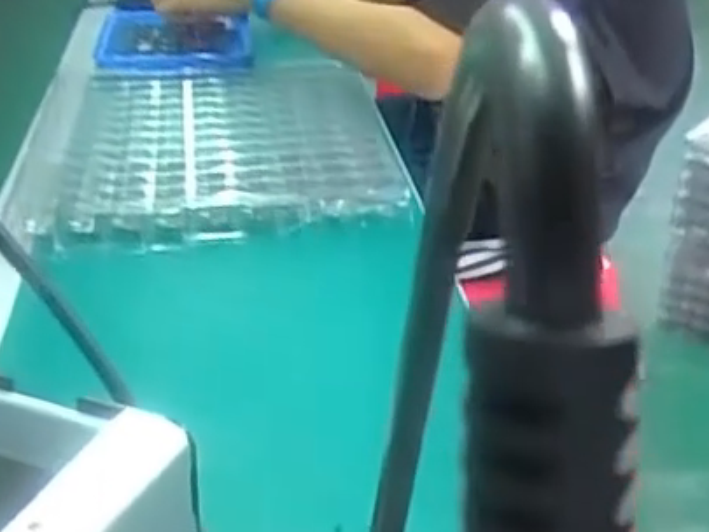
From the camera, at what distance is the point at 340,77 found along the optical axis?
1059 millimetres

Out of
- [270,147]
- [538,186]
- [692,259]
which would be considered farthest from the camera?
[692,259]

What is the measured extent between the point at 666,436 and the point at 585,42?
0.924 meters

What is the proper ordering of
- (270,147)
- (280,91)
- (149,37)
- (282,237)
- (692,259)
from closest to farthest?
1. (282,237)
2. (270,147)
3. (280,91)
4. (149,37)
5. (692,259)

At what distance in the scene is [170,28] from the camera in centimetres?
129.5

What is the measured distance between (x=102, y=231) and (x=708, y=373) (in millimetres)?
1474

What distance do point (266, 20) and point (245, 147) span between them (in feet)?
1.024

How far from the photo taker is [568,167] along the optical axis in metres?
1.133

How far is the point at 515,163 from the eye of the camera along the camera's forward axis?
1.104 meters

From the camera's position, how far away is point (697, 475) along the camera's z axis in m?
1.682

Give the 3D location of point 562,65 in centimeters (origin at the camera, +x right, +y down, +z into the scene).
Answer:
(22.1, -21.3, 105.8)

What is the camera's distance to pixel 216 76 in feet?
3.602

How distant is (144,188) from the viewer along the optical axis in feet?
2.637

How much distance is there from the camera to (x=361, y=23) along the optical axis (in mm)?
1006

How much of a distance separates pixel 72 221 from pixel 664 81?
0.721 meters

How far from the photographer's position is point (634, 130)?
3.828 ft

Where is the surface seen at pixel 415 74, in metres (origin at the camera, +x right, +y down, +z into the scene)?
(0.064, -0.199, 1.039)

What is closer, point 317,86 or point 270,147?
point 270,147

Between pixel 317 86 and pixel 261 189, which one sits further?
pixel 317 86

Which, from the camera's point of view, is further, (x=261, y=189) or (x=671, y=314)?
(x=671, y=314)

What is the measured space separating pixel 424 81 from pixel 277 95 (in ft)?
0.508

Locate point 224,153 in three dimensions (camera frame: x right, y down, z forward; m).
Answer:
(-0.111, -0.097, 0.856)

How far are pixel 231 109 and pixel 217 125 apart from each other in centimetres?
5.3
